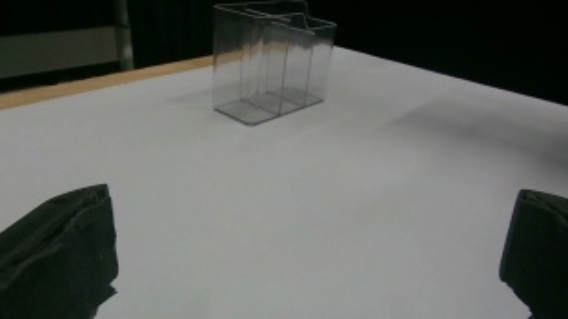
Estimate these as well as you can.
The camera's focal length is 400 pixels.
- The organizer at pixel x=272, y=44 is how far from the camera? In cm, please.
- 37.0 centimeters
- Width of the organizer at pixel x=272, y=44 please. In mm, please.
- 125 millimeters
